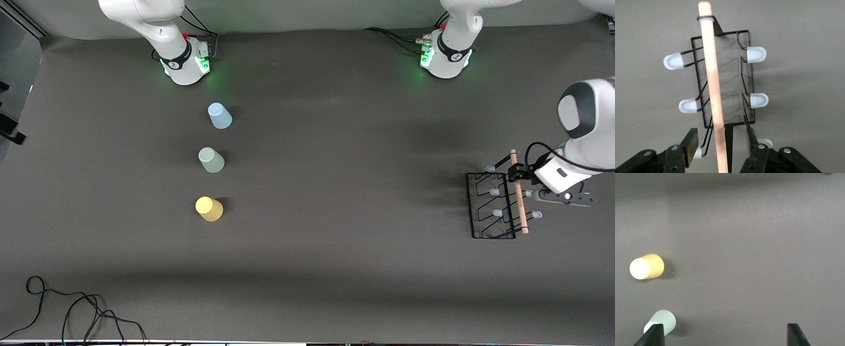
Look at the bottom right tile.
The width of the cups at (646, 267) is 7 cm.
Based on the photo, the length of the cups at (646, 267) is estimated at 10 cm.
